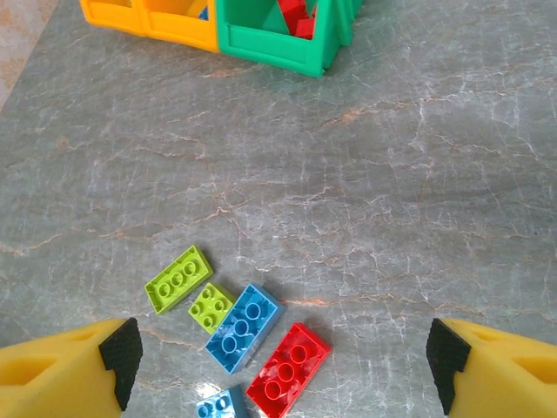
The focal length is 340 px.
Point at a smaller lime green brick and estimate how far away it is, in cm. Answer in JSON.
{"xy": [211, 306], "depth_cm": 28.5}
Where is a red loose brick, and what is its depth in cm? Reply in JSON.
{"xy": [287, 370], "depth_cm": 25.3}
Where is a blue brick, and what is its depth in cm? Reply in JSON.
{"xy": [244, 328], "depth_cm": 27.5}
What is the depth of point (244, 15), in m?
0.349
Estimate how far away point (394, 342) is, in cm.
24.8
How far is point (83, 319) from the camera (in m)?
0.352
